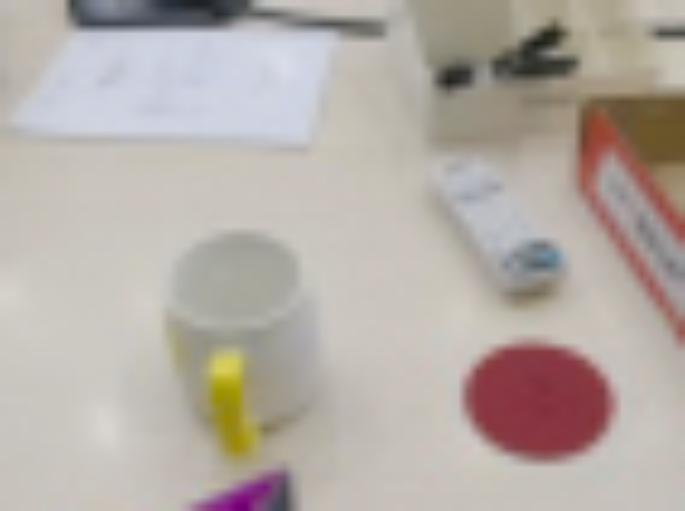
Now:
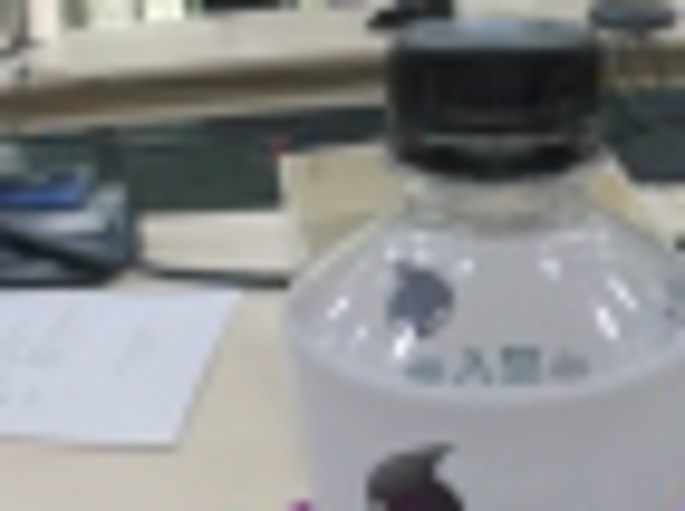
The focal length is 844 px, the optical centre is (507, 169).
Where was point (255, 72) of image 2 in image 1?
out of view
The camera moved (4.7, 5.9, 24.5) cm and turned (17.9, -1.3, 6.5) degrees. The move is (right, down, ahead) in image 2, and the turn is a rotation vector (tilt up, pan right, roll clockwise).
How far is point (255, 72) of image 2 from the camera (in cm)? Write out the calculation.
Match in image 1: out of view, so can't triangulate
Depth ≈ 176.6 cm
